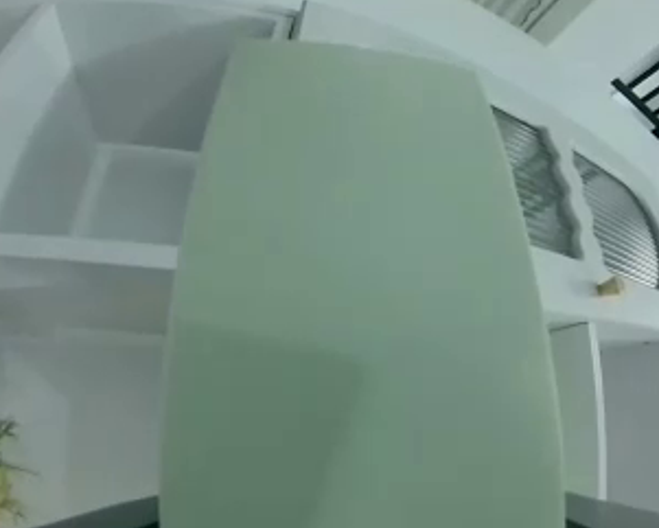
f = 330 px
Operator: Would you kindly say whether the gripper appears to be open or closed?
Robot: It appears to be open.
Operator: Which one is farther, camera-wise: the spot at column 382, row 358 or the spot at column 572, row 277?
Robot: The spot at column 572, row 277
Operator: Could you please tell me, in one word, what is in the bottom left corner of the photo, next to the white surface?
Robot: Plant
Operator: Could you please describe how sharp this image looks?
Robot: The image is rather soft and slightly blurry.
